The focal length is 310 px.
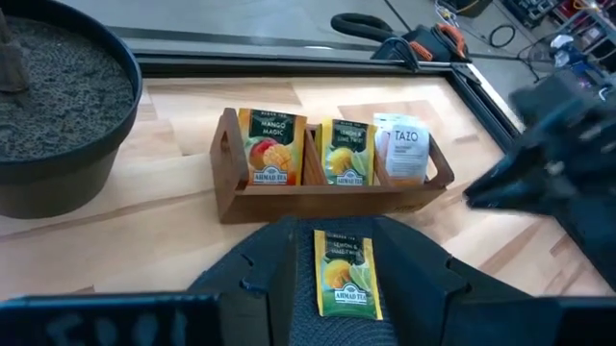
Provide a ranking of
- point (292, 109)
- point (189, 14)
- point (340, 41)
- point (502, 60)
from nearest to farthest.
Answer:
1. point (292, 109)
2. point (189, 14)
3. point (340, 41)
4. point (502, 60)

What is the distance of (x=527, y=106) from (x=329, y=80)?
25.1cm

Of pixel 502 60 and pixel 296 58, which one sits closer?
pixel 296 58

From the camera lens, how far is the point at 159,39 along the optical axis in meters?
1.532

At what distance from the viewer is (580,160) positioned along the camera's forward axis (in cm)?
24.0

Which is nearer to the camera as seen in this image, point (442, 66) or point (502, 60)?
point (442, 66)

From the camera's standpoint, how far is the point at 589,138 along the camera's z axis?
22.3 centimetres

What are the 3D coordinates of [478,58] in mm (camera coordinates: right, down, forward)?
(1811, -1271, 3327)

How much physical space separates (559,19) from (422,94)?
18.030ft

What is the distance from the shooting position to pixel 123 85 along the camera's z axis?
0.631 ft

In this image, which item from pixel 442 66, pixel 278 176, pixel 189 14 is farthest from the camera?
pixel 189 14

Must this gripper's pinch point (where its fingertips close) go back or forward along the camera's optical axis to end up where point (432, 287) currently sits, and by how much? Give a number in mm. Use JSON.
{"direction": "back", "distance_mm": 42}

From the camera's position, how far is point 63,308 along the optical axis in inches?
1.38

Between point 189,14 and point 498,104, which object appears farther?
point 189,14

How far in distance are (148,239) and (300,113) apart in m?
0.224

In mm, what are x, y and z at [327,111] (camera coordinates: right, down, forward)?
(22, -84, 409)

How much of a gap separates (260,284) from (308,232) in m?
0.237

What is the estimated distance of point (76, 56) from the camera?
0.189 meters

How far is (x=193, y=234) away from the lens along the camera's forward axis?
0.248m

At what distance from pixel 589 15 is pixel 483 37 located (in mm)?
1664

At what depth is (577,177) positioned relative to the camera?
241 millimetres

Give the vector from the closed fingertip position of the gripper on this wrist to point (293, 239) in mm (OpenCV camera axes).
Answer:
(-15, -1, -21)

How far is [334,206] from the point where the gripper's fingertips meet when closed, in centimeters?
18.3

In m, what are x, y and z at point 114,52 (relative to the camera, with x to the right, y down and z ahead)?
(-0.125, -0.079, 0.196)

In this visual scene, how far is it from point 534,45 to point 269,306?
5.499 meters

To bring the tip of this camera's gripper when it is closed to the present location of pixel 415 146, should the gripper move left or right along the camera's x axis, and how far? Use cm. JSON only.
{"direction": "right", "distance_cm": 9.8}

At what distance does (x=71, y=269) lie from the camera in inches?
7.92
